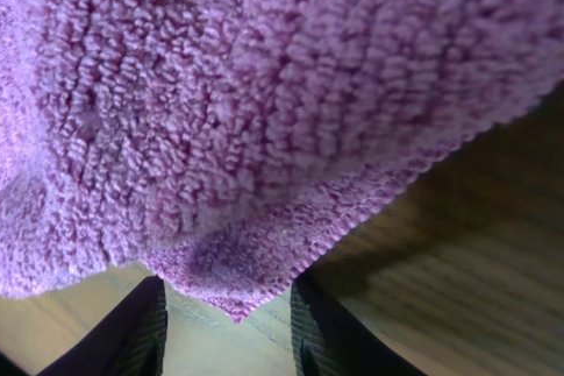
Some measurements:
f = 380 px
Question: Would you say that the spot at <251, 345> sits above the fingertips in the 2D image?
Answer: No

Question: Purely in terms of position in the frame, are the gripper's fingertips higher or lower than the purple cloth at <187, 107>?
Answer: Lower

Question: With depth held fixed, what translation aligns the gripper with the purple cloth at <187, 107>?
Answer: Left 0.006 meters, up 0.054 meters

